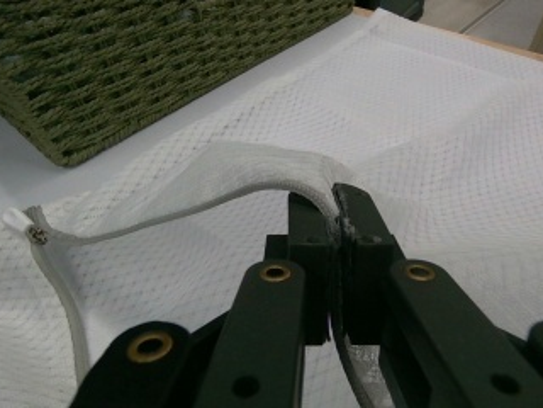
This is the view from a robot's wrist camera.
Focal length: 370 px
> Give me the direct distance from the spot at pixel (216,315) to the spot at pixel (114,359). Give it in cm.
roughly 13.8 cm
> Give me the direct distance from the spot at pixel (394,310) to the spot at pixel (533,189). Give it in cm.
roughly 21.7 cm
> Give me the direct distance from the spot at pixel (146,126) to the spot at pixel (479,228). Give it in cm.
roughly 26.5 cm
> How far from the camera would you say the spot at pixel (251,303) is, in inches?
roughly 2.5 in
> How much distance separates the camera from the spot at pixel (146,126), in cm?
roughly 31.9 cm
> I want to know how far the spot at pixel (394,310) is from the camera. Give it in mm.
roughly 67 mm
